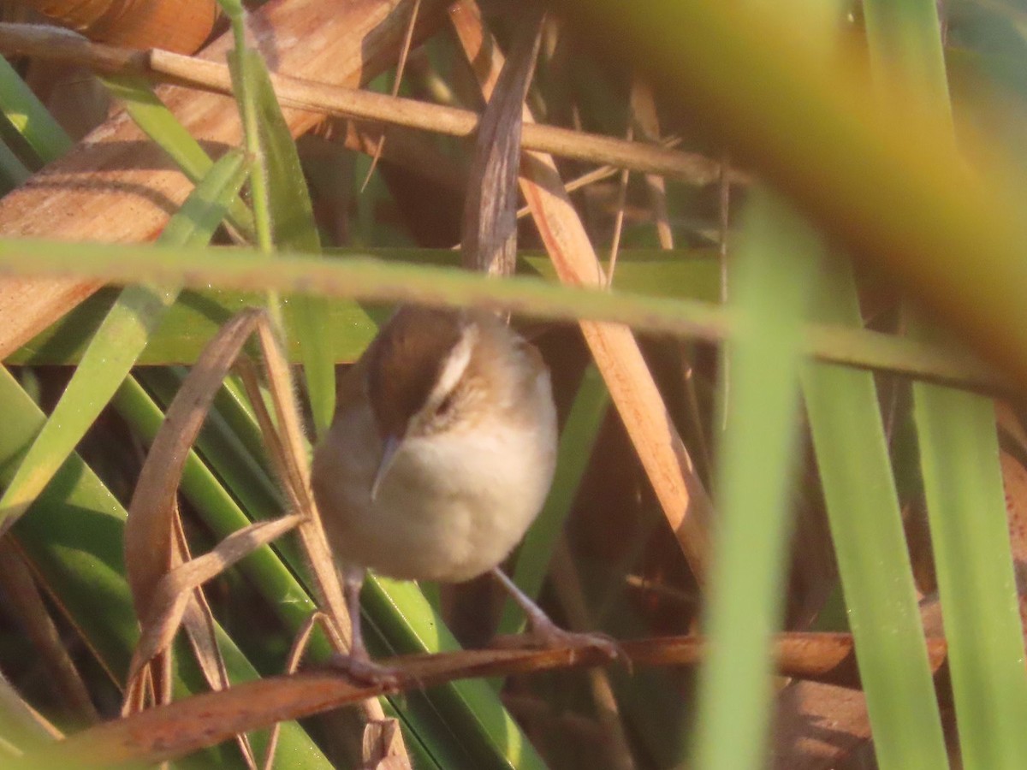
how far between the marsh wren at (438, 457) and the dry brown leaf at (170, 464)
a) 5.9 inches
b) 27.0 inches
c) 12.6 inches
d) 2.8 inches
d)

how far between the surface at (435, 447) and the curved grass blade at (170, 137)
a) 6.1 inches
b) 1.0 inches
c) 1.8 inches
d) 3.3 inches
d)

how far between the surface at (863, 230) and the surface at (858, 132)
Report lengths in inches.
0.4 inches

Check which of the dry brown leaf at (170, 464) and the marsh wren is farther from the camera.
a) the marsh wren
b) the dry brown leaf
a)

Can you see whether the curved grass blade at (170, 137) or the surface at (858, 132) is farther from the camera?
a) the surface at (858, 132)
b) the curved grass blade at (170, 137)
b)

